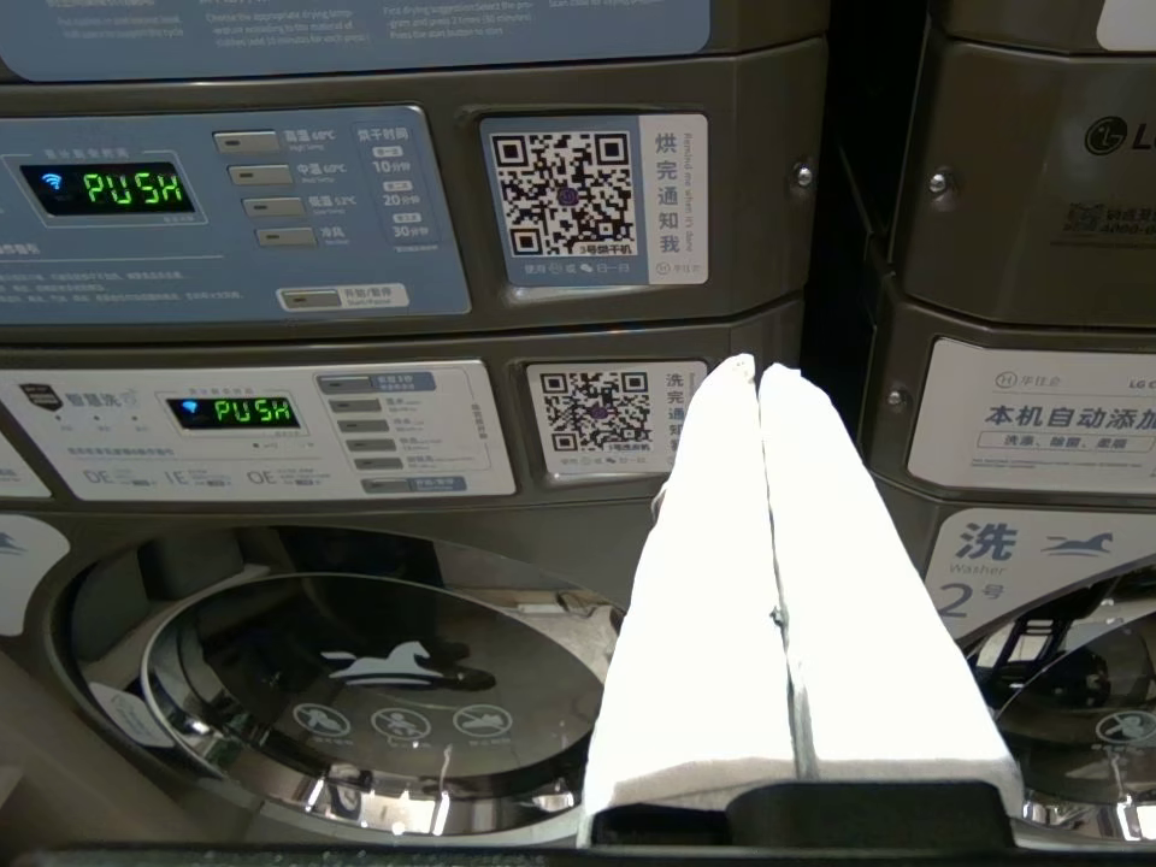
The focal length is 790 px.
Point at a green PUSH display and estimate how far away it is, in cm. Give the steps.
Location: (131, 188)
Endpoints: (32, 191), (184, 186)
Size in pixels = √((184 - 32)² + (191 - 186)²) = 152 px
Physical size ≈ 7.1 cm
Depth = focal length · physical size / size in pixels = 790 · 7.1 / 152 = 36.9 cm
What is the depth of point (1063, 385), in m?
0.443
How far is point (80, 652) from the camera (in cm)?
70.2
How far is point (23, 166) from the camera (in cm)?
35.4
